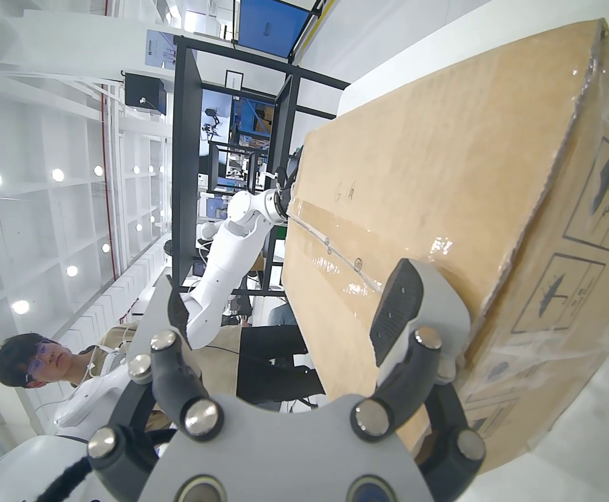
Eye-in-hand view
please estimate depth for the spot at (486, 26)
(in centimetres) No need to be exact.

23 centimetres

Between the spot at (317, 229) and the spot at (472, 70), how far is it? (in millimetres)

170 millimetres

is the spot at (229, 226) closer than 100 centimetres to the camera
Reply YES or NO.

YES

